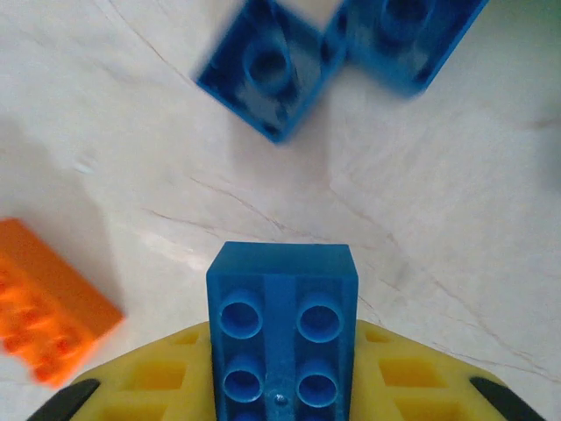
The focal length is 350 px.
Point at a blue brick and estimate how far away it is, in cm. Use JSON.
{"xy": [272, 65], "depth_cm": 9.8}
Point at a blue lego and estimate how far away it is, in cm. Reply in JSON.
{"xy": [283, 298], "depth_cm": 6.7}
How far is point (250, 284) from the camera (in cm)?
6.7
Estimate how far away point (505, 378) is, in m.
0.12
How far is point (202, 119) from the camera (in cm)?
12.4
